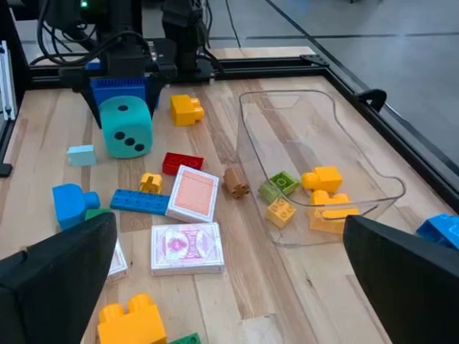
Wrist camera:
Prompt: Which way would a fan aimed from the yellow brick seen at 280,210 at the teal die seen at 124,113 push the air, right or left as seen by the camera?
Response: left

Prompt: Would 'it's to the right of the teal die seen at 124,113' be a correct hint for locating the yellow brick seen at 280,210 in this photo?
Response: yes

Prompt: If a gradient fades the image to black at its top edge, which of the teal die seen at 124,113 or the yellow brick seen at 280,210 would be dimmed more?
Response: the teal die

